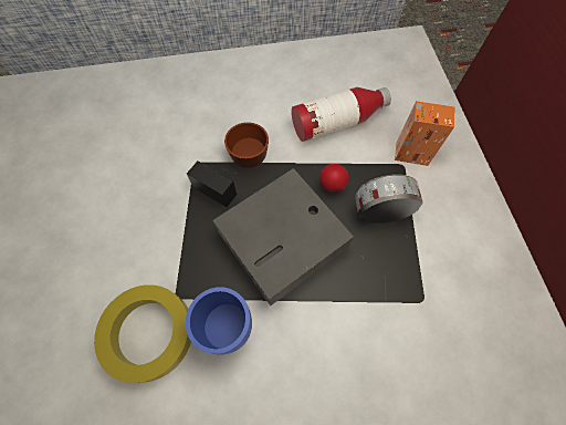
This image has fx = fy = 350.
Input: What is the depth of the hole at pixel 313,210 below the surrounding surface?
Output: 1.7 centimetres
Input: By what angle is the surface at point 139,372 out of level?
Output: 0°
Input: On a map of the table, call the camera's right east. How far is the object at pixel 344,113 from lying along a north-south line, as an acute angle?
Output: 70°
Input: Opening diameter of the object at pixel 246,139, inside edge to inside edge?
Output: 6.1 centimetres
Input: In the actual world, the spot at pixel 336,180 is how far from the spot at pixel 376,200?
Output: 7.5 centimetres
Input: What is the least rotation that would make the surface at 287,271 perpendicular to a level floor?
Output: 90°
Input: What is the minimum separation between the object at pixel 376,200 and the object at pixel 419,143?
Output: 6.9 centimetres
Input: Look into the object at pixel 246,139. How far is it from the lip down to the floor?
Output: 3.0 centimetres
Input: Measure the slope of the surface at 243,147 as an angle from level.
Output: 0°
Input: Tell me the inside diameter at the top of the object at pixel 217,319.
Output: 6.2 centimetres
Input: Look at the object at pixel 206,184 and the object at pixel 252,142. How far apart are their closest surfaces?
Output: 3.9 centimetres
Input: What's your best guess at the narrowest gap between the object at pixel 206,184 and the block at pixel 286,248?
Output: 2.6 centimetres
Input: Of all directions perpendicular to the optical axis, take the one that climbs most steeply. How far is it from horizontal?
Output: 25°
